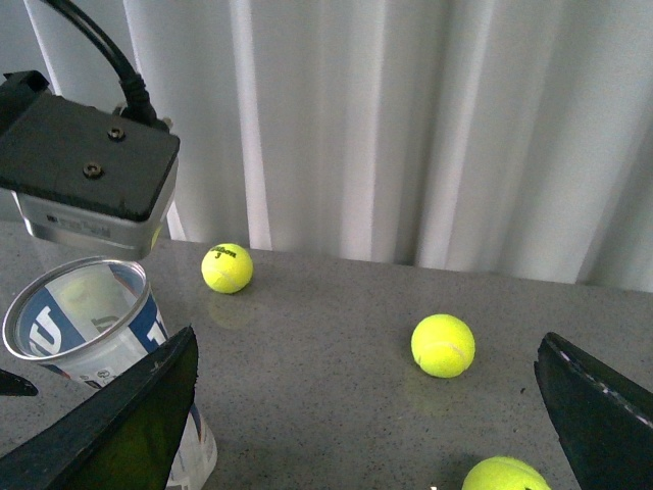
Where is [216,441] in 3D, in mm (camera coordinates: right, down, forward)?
(-103, 180, 379)

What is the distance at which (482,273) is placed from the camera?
2.150ft

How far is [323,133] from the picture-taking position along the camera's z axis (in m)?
0.577

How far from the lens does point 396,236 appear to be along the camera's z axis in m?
0.642

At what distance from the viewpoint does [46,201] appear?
0.464ft

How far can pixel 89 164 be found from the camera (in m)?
0.149

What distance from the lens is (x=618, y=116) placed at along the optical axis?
1.611 feet

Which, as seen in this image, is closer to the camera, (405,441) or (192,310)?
(405,441)

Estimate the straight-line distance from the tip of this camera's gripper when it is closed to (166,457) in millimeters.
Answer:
50

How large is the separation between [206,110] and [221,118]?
2.5 cm

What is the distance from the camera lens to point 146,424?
7.8cm

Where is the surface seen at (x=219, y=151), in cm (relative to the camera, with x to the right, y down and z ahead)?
(-16.5, -15.2, 62.6)

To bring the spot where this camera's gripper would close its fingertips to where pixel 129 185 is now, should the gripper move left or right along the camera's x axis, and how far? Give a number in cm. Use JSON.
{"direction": "left", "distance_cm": 8.2}

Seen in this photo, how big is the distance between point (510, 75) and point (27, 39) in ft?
2.113

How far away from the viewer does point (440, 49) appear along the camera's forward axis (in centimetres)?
49.9

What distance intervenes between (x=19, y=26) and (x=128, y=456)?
69.8 cm

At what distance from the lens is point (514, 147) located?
54.2cm

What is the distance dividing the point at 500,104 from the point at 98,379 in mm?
511

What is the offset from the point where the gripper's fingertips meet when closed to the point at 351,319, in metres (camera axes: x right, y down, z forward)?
(0.024, 0.068, 0.433)

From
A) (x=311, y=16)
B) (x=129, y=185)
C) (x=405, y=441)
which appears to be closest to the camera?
(x=129, y=185)

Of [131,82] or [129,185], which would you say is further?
[131,82]

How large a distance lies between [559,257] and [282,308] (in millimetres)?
416

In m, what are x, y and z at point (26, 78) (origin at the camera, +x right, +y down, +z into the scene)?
(-0.117, -0.067, 0.157)

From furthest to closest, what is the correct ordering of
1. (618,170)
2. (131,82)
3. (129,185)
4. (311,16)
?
(618,170) → (311,16) → (131,82) → (129,185)

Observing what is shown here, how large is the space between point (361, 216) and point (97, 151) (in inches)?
19.11

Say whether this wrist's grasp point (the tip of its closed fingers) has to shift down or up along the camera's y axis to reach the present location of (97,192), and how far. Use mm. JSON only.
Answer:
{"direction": "up", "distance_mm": 43}

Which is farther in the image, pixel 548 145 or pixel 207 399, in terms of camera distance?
pixel 548 145
